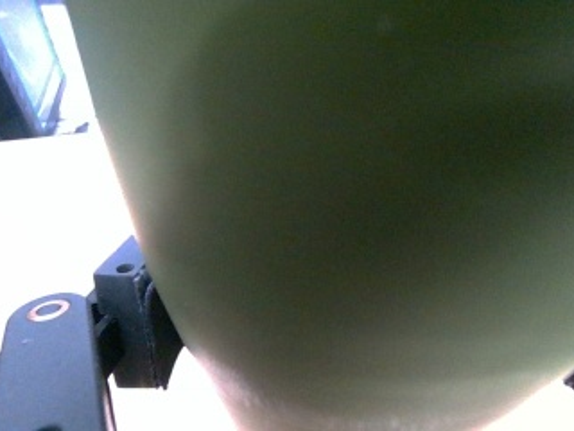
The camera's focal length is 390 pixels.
Let me check the distance from the surface at <201, 403> to the surface at <0, 43>. In mm, please. -> 1382 millimetres
Distance of the surface at <38, 58> from the lens (mm)? -> 1517 millimetres
what depth is the surface at <38, 76> at
In mm, please. -> 1491 millimetres
